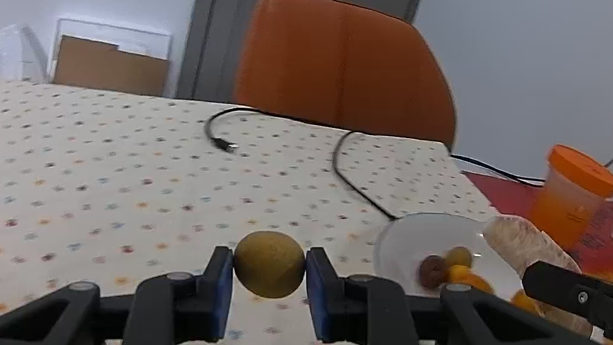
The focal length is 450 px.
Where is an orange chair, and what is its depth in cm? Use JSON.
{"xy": [342, 64], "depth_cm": 76.0}
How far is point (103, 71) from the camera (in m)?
1.588
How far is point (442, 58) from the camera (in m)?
1.539
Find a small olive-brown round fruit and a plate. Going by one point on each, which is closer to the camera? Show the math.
Small olive-brown round fruit: at (268, 263), depth ≈ 13.7 cm
Plate: at (408, 237), depth ≈ 34.3 cm
Depths: 13.7 < 34.3
Closer to the camera: small olive-brown round fruit
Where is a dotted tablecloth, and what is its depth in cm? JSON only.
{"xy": [37, 183], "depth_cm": 32.6}
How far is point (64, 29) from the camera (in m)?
1.544
